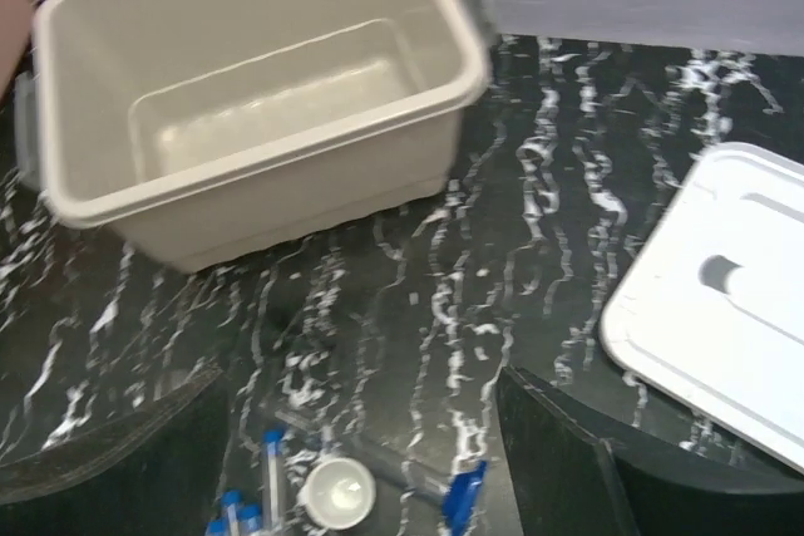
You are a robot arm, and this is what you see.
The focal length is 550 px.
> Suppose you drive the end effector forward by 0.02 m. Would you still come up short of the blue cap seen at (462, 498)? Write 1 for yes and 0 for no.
1
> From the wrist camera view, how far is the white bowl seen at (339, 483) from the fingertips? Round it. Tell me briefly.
Close to 0.24 m.
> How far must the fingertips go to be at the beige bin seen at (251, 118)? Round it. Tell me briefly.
The gap is 0.43 m.
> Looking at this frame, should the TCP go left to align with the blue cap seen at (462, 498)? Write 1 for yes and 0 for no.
0
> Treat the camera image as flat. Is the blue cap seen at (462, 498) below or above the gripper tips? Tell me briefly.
The blue cap seen at (462, 498) appears below the gripper tips in the camera image.
